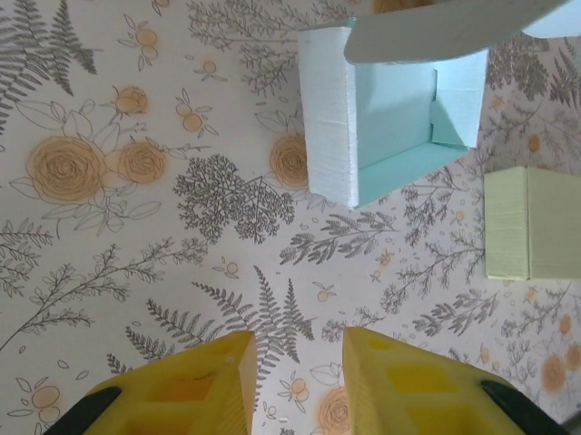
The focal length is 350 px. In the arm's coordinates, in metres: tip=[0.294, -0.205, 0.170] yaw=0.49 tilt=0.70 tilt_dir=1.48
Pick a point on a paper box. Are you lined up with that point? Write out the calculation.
Paper box: at (531, 203)
Going straight down, the gripper lands at: (200, 296)
Offset right in the picture ≈ 0.277 m
Offset up in the picture ≈ 0.070 m
Picture right, in the arm's axes = (cos(yaw), sin(yaw)) = (cos(0.49), sin(0.49)) = (0.882, 0.471)
Picture up, in the arm's axes = (-sin(yaw), cos(yaw)) = (-0.471, 0.882)
Move = offset right * picture right + offset up * picture up = 0.277 * (0.882, 0.471) + 0.070 * (-0.471, 0.882) = (0.211, 0.192) m
Target = tip + move = (0.294, -0.205) + (0.211, 0.192) = (0.505, -0.013) m
Length of the move = sqrt(0.211^2 + 0.192^2) = 0.285 m
Lined up (within 0.02 m)? 0.285 >= 0.02, so no
